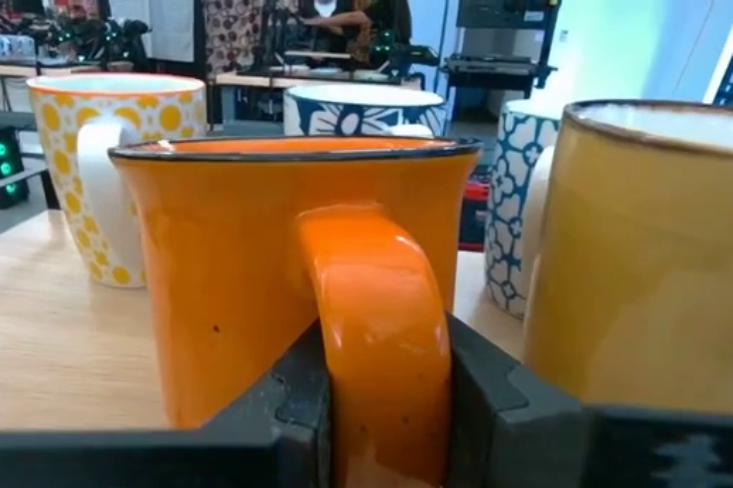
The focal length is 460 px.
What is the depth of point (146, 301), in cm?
24.6
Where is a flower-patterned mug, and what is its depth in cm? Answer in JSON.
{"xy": [102, 111], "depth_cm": 20.4}
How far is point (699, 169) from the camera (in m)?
0.098
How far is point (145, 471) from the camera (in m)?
0.035
